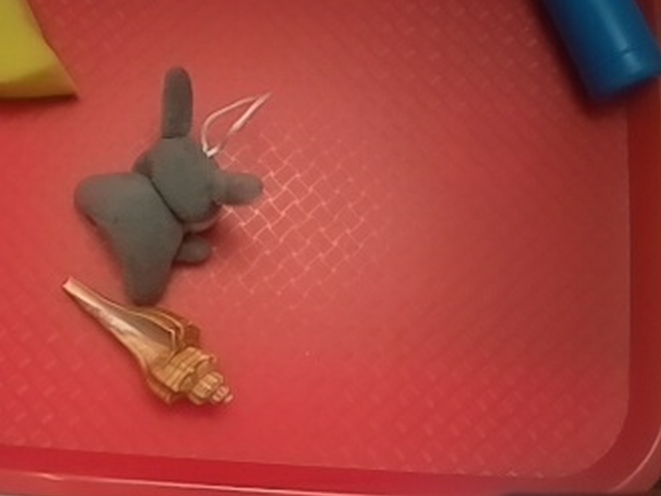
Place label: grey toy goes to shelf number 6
Which of the spot at x=9, y=35 and the spot at pixel x=149, y=45 is at the front, depth-wise? Tell me briefly.
Looks like the spot at x=9, y=35.

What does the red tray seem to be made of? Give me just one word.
Plastic

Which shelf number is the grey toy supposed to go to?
Shelf number 6

distance camera the spot at pixel x=625, y=229
Answer in a sentence.
It's about 0.326 m away.

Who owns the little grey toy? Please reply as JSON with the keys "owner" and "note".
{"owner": null, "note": "The photo can't show who owns the toy."}

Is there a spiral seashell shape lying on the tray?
Yes, there is a spiral seashell shape on the tray.

What is the depth value of the spot at pixel x=228, y=330? Tell me briefly.
Approximately 0.286 m.

